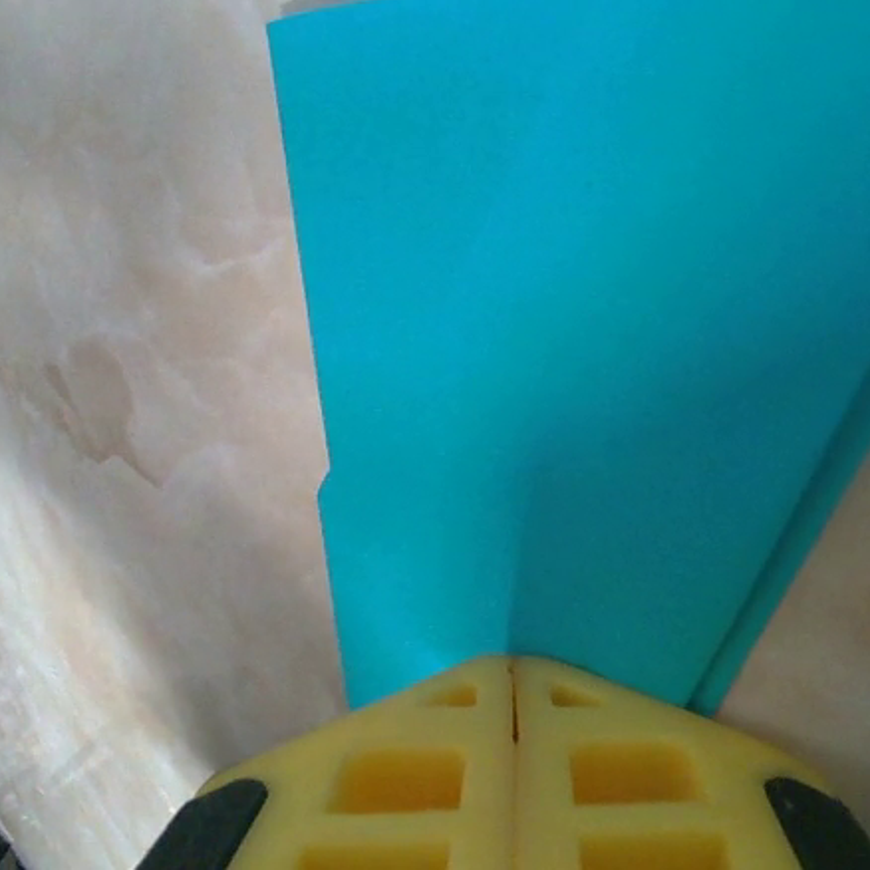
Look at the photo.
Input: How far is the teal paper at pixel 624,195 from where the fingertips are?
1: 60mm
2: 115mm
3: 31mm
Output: 1: 60mm
